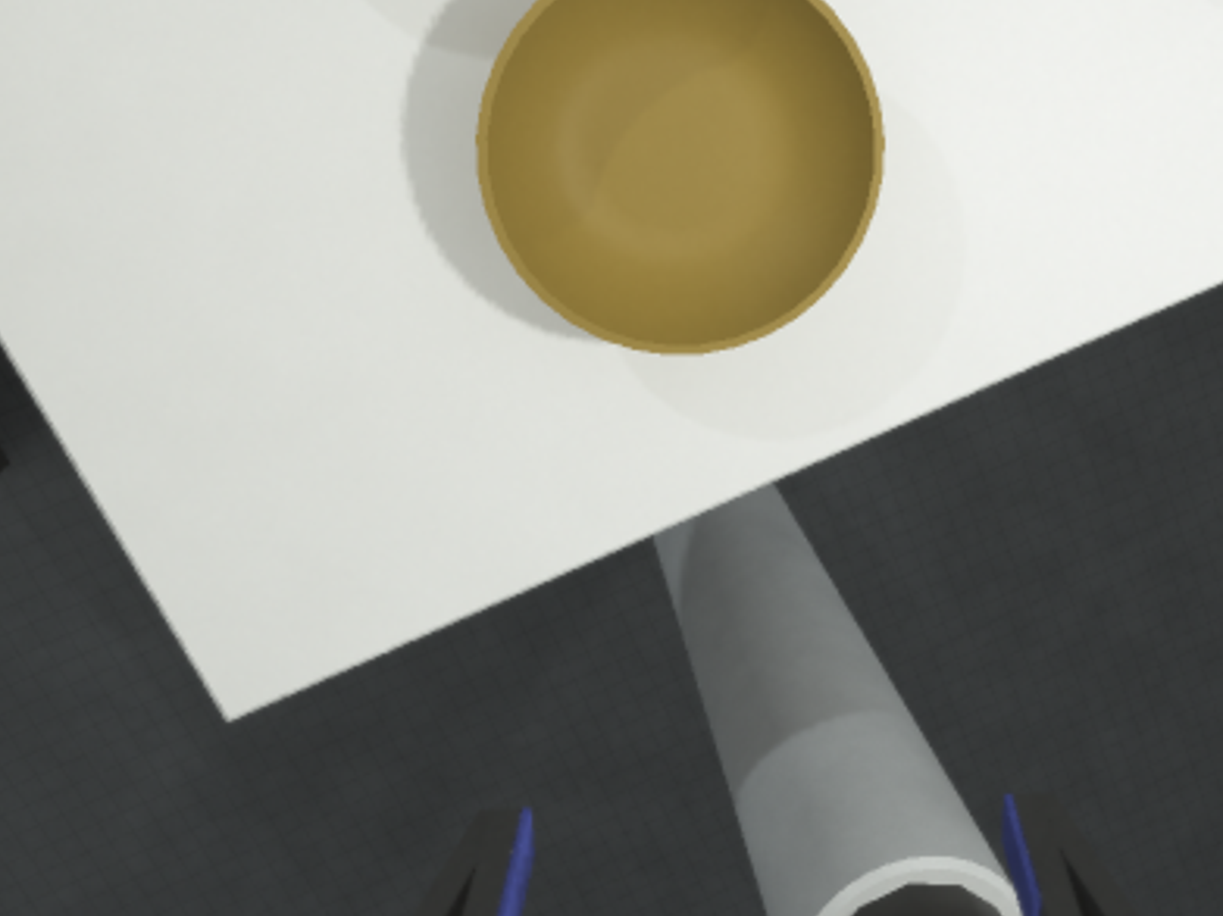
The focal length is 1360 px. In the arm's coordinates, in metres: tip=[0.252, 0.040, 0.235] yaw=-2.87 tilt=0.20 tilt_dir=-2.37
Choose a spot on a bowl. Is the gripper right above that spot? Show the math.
Bowl: at (680, 148)
Spot straight below the gripper: (597, 318)
Gap right in the image ≈ 0.028 m
Gap up in the image ≈ 0.046 m
Image right, in the arm's axes = (cos(yaw), sin(yaw)) = (cos(-2.87), sin(-2.87)) = (-0.963, -0.268)
Image up, in the arm's axes = (-sin(yaw), cos(yaw)) = (0.268, -0.963)
Move = gap right * image right + gap up * image up = 0.028 * (-0.963, -0.268) + 0.046 * (0.268, -0.963) = (-0.015, -0.052) m
New position = tip + move = (0.252, 0.040) + (-0.015, -0.052) = (0.237, -0.012) m
Length of the move = sqrt((-0.015)^2 + (-0.052)^2) = 0.054 m
Lined up (within 0.02 m)? 0.054 >= 0.02, so no
